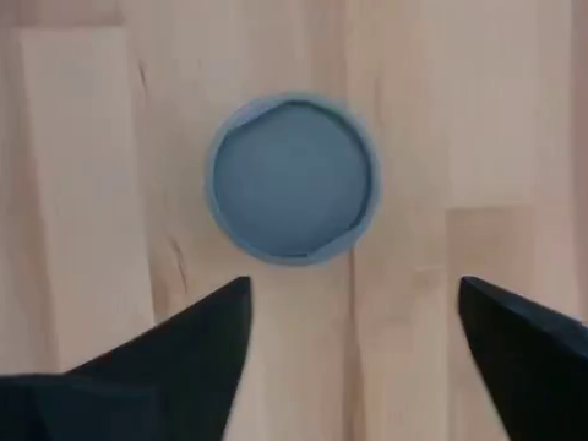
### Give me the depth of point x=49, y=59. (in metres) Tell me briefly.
Close to 0.17 metres.

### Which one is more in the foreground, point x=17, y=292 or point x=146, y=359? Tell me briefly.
Point x=146, y=359 is in front.

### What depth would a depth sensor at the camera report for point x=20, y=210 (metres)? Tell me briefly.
Somewhere near 0.18 metres.

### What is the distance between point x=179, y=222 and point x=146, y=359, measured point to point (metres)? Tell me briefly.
My estimate is 0.12 metres.

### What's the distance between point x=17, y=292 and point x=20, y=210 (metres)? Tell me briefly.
About 0.04 metres apart.

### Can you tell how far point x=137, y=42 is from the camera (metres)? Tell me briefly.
Its depth is about 0.17 metres.

